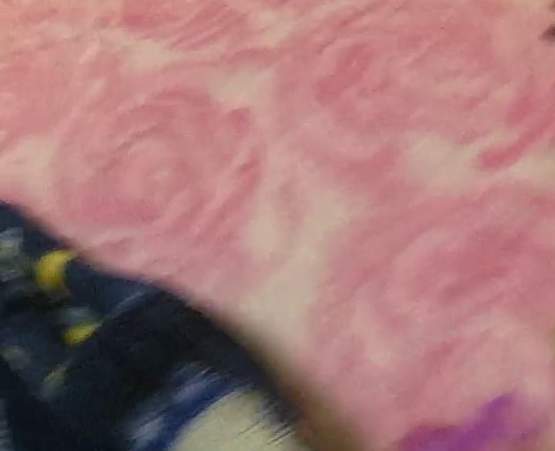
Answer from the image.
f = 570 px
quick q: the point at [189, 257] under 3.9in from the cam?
No.
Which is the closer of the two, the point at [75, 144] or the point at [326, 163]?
The point at [326, 163].
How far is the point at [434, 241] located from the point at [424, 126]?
About 1.9in.
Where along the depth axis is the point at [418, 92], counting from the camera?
About 8.7in.
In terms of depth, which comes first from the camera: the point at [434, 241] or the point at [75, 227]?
The point at [434, 241].
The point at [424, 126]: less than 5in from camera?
No.
